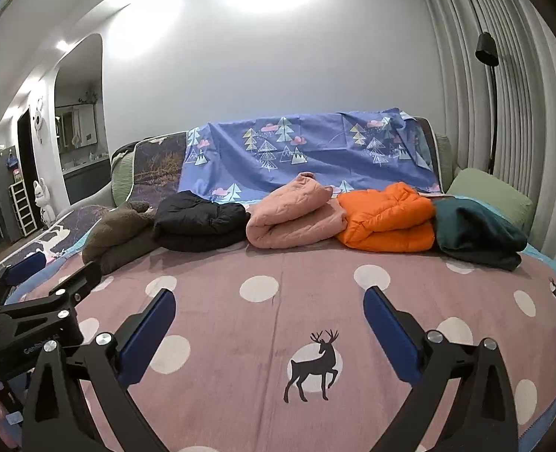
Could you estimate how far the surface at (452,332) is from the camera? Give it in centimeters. about 22.6 cm
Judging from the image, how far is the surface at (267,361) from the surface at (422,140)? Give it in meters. about 1.325 m
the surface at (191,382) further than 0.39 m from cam no
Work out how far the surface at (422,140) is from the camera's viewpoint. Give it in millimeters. about 1053 mm
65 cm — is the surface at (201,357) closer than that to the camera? yes
